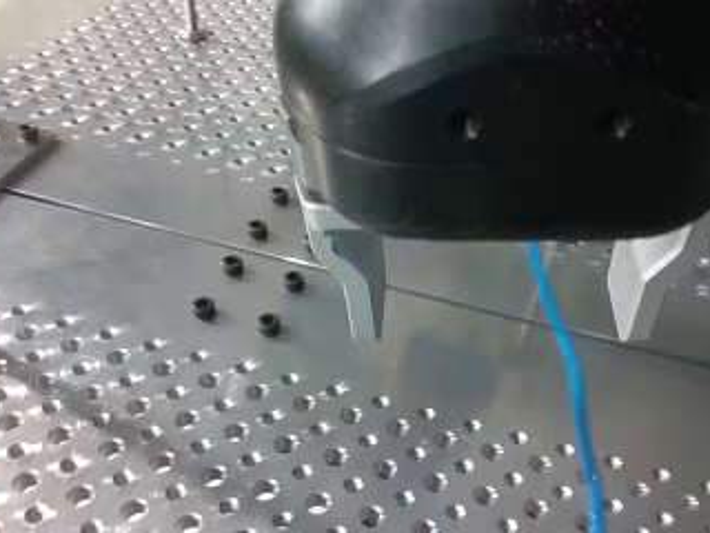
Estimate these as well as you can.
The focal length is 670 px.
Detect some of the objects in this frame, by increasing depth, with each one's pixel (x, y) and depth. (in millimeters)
black screw: [269, 325]; 306 mm
black screw: [203, 307]; 307 mm
black screw: [234, 267]; 323 mm
black screw: [293, 280]; 328 mm
black screw: [256, 229]; 345 mm
black screw: [280, 196]; 368 mm
metal post: [194, 34]; 485 mm

